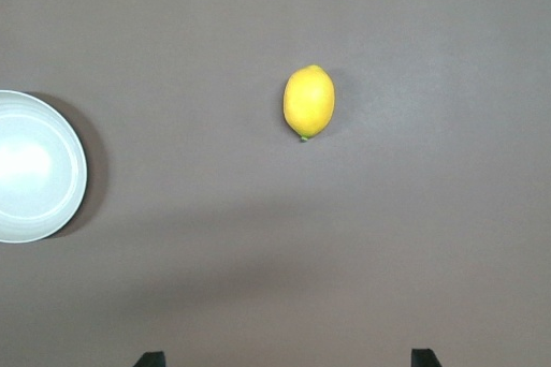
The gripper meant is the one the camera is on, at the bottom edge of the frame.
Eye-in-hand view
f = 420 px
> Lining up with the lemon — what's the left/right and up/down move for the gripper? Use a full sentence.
The gripper is lined up with the lemon once it moves 3mm to the right and 142mm up.
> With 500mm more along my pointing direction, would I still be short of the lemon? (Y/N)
N.
